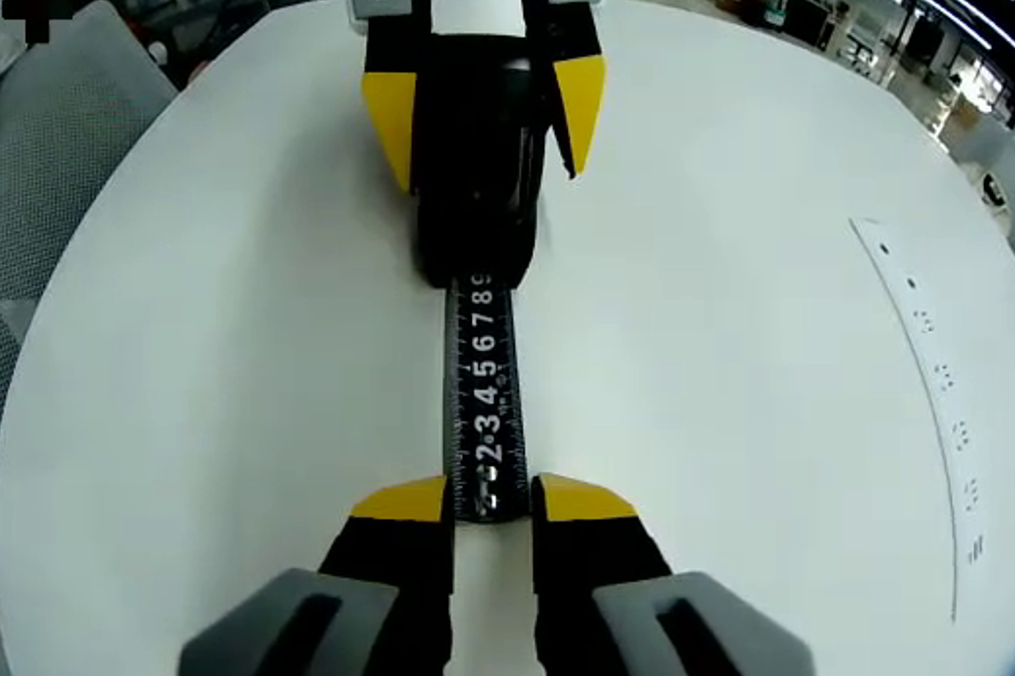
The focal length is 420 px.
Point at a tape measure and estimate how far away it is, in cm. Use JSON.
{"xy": [486, 463], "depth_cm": 11.7}
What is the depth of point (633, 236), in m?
0.191
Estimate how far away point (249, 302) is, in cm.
15.9
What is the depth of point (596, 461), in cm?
13.0
